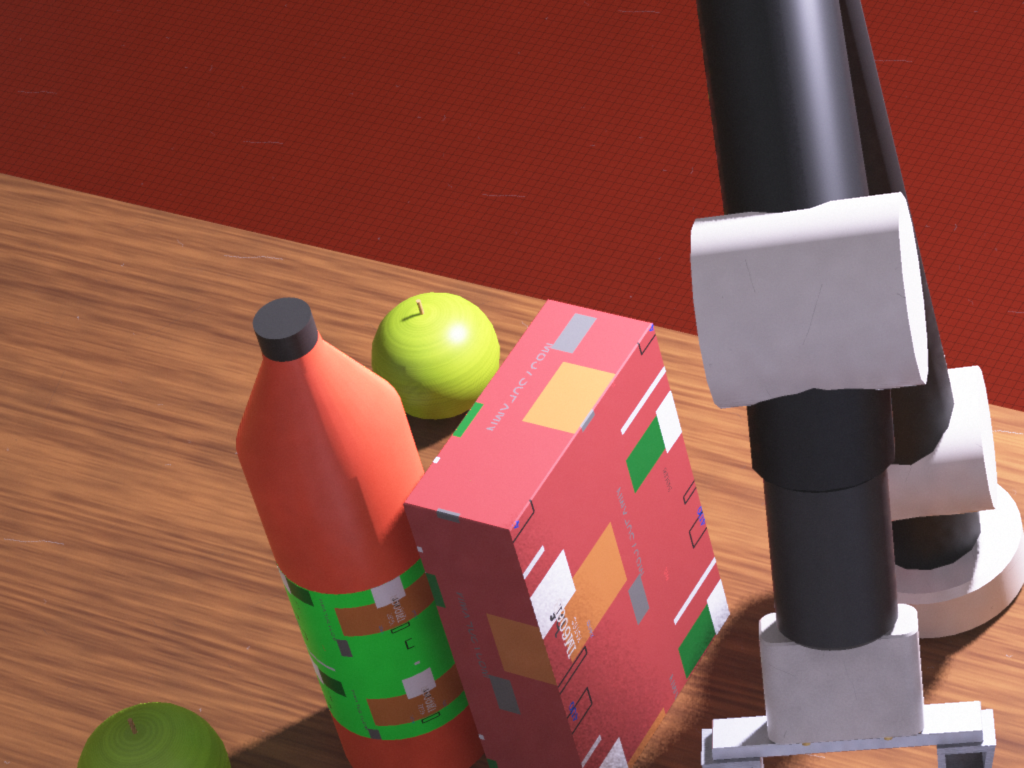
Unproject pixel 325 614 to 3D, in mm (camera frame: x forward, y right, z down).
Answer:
(2365, -97, 120)

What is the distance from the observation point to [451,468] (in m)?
2.30

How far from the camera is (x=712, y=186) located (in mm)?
3796

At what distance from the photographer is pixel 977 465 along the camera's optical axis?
237.4 cm

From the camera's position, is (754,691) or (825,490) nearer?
(825,490)

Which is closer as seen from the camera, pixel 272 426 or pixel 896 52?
pixel 272 426

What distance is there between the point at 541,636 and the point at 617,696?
0.10 meters

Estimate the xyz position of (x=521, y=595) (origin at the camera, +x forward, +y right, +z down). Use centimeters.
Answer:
(229.3, 0.5, 10.6)

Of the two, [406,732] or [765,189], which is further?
[406,732]

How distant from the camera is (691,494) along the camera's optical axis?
7.948 ft

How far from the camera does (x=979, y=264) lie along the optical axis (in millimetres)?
3660

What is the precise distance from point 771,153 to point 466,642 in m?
0.58

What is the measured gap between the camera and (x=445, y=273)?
3790 mm

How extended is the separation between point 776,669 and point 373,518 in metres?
0.48

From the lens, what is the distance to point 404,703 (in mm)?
2406

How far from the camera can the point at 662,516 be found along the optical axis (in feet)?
7.87

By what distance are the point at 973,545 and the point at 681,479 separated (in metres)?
0.17

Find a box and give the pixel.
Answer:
(570, 546)
